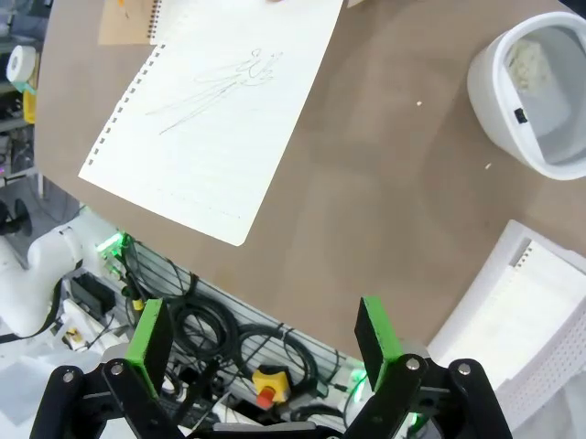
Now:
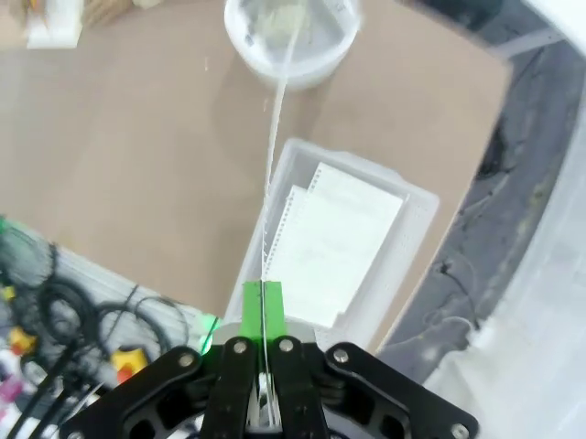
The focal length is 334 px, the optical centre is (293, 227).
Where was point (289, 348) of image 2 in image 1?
on the gripper
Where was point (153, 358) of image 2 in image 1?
[295, 382]
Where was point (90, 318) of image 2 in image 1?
[230, 337]
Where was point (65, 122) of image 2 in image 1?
hidden
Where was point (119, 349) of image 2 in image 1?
[259, 370]
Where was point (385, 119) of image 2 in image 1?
out of view
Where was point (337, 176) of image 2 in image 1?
[546, 255]
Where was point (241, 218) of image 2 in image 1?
[440, 288]
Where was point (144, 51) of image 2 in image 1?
[332, 79]
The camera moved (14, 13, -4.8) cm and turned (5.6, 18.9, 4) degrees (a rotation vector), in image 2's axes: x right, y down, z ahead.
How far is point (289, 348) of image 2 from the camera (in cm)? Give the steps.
Same point in image 1: it moves with the camera, so can't triangulate
Depth ~ 10.3 cm
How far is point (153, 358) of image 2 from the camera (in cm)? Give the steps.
Same point in image 1: (295, 382)
Lens distortion: too large to triangulate
Depth ~ 74.2 cm
